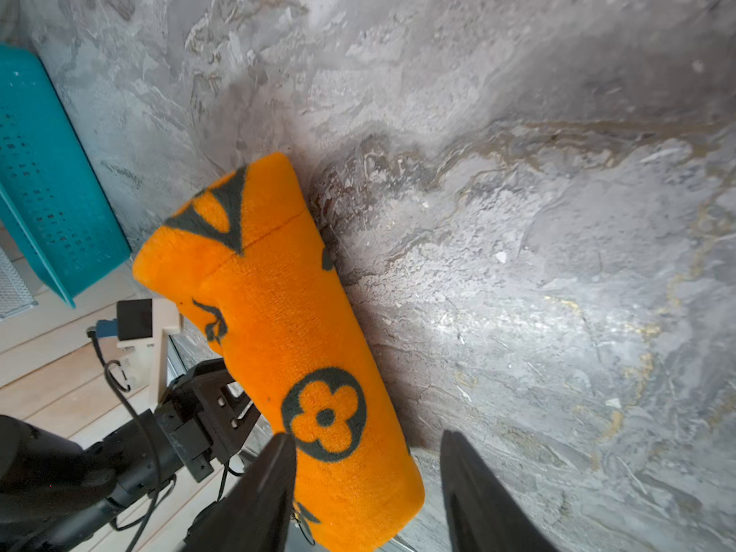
> Guess how far the spot at pixel (386, 378) is from the lens. Use m.
0.252
> What distance is the spot at pixel (318, 206) from the camera at, in m?
0.217
> If you measured from the camera, would the spot at pixel (125, 48) or the spot at pixel (276, 361) be closer?
spot at pixel (276, 361)
> Looking at this photo, would you say the spot at pixel (660, 232) is nearer to the camera than the spot at pixel (489, 288)?
Yes.
> Where along the depth axis is the spot at pixel (253, 131), counting from the camera, in m?
0.224
